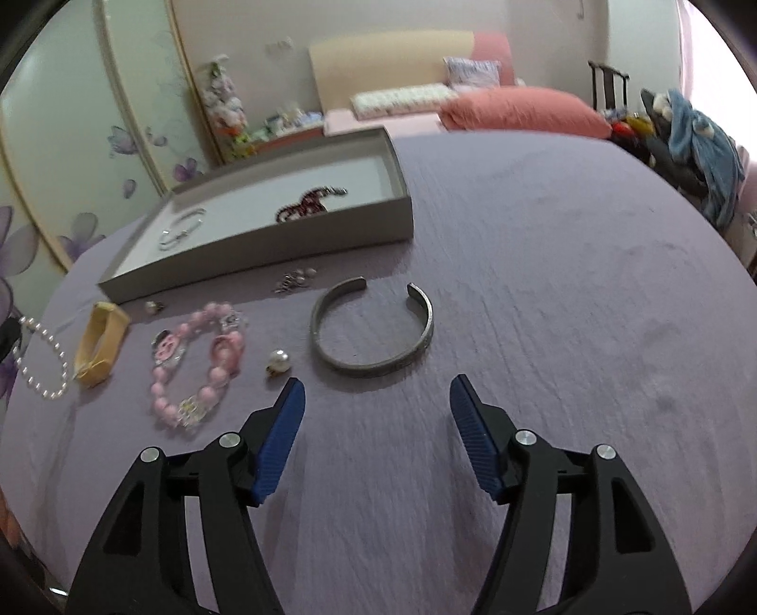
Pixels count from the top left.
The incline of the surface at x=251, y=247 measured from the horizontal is 88°.
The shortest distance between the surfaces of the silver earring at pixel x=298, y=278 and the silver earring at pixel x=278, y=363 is 2.1 in.
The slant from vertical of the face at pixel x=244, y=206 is 90°.
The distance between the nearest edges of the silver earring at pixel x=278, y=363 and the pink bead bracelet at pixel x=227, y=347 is 0.7 in.
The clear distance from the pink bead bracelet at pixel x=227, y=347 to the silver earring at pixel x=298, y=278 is 1.2 in.
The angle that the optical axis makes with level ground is 50°.
